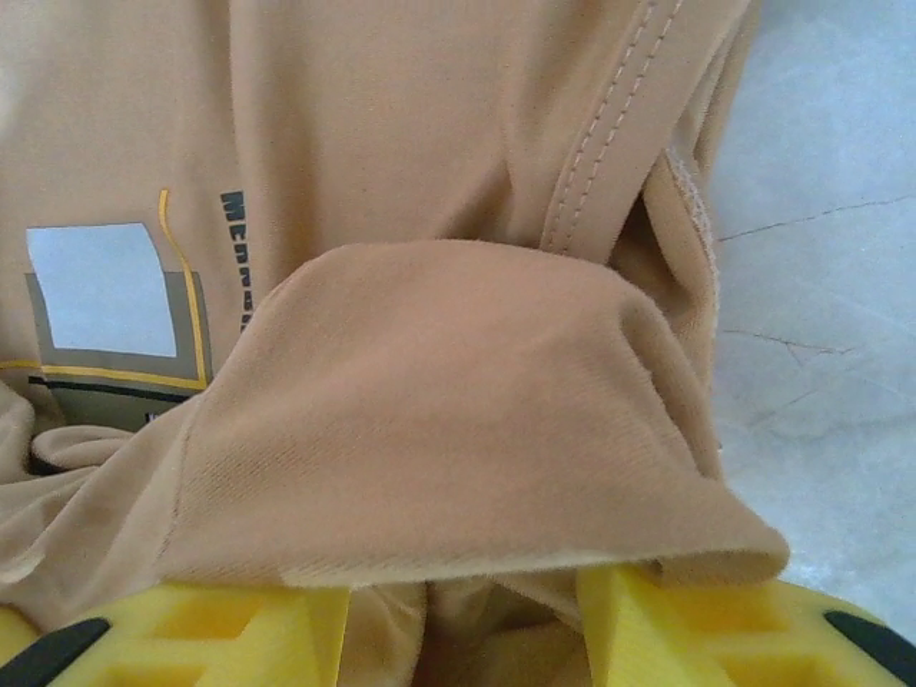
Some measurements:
Operator: Relative to my fingertips, how far to the side is the t-shirt located at (430, 401)? I need it in meters.
Robot: 0.004m left
Operator: What up/down adjustment of the end effector, in its own frame, centers it on the stitched hem located at (616, 129)? I need it in meters.
Robot: 0.064m up
Operator: Along the line the hand is pointing, how far ahead of the fingertips does the stitched hem located at (616, 129) lie? I need it in meters.
Robot: 0.029m
Operator: Find the left/right offset of the stitched hem located at (616, 129) relative to the tips of the gripper. I need it in meters.
Robot: 0.025m right
Operator: What up/down adjustment of the end effector, in its own frame, centers it on the t-shirt located at (430, 401)? I need it in meters.
Robot: 0.034m up
